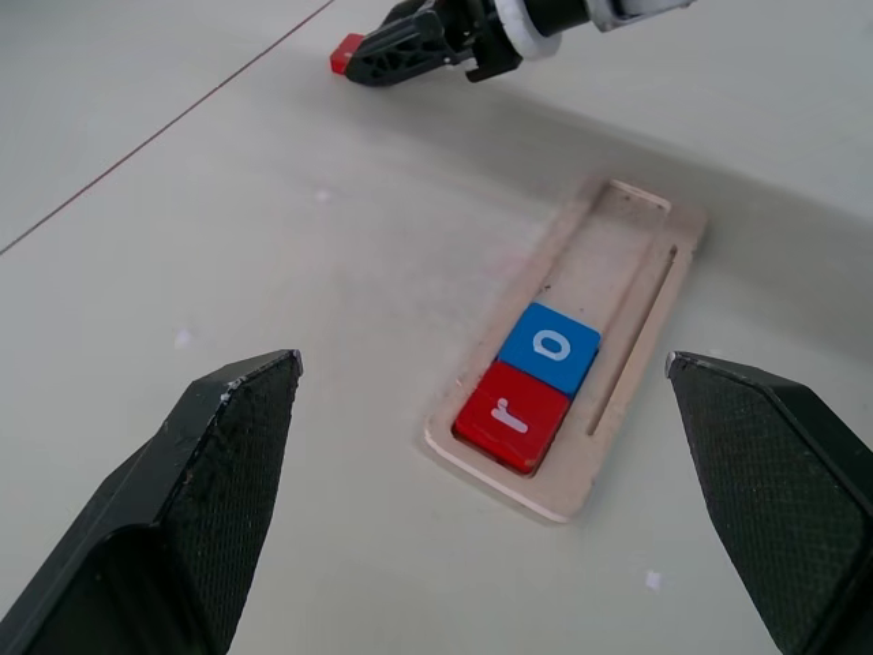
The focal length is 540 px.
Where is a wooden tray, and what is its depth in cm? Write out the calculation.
Position in the image: (629, 294)
Edges: (501, 298), (642, 376)
Span in pixels = √((642 - 501)² + (376 - 298)²) = 161 px
Real span ≈ 6.2 cm
Depth = focal length × real span / span in pixels = 540 × 6.2 / 161 = 20.8 cm
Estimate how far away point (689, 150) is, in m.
0.284
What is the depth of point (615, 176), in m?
0.266
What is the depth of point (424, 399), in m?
0.201
